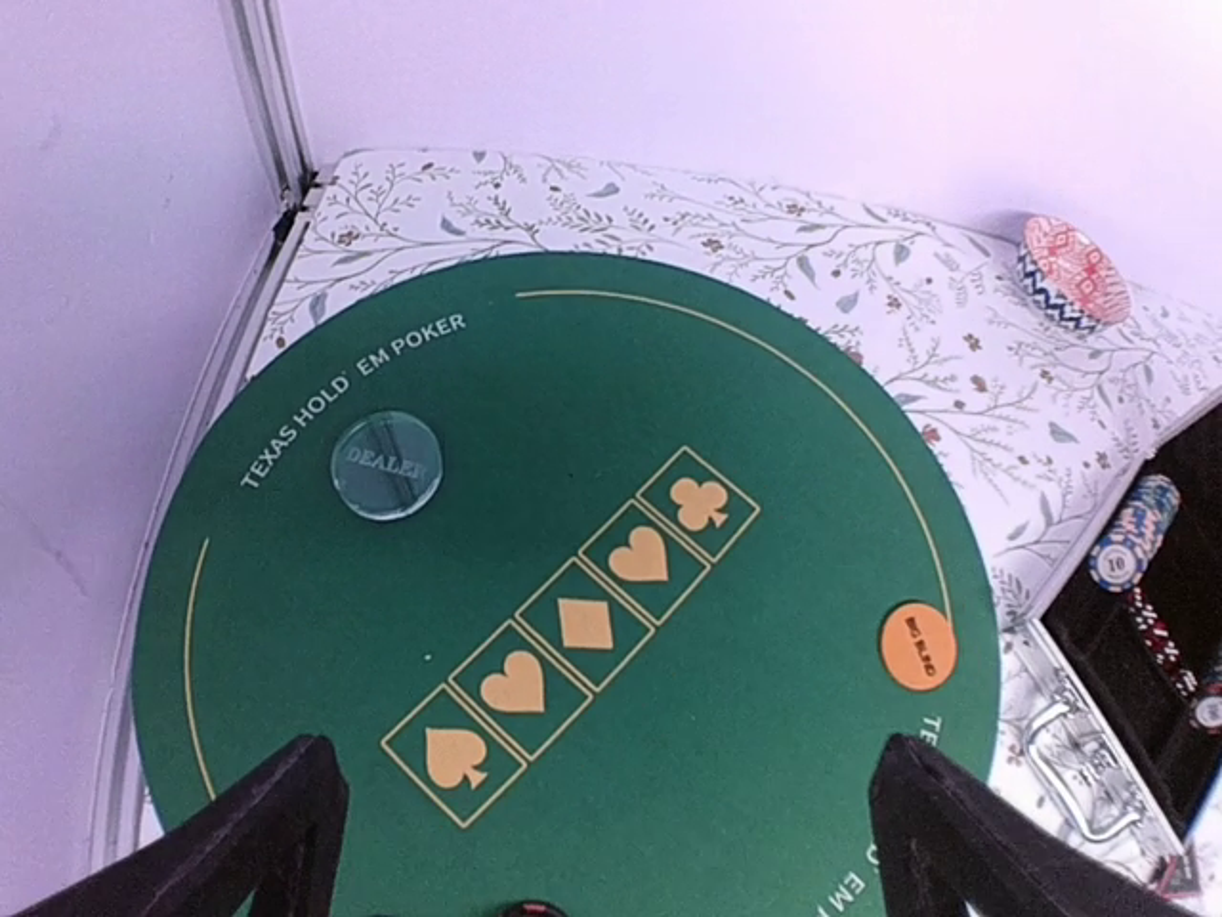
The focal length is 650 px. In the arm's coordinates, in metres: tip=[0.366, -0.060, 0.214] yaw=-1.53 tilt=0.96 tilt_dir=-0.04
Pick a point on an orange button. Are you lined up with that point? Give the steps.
Orange button: at (919, 644)
Going straight down, the gripper lands at: (556, 783)
Offset right in the image ≈ 0.195 m
Offset up in the image ≈ 0.063 m
Image right, in the arm's axes = (cos(yaw), sin(yaw)) = (cos(-1.53), sin(-1.53)) = (0.041, -0.999)
Image up, in the arm's axes = (-sin(yaw), cos(yaw)) = (0.999, 0.041)
Move = offset right · image right + offset up · image up = 0.195 · (0.041, -0.999) + 0.063 · (0.999, 0.041) = (0.071, -0.192) m
Goal = tip + move = (0.366, -0.060) + (0.071, -0.192) = (0.437, -0.252) m
Length of the move = √(0.071² + (-0.192)²) = 0.205 m
Lined up (within 0.02 m)? 0.205 ≥ 0.02, so no
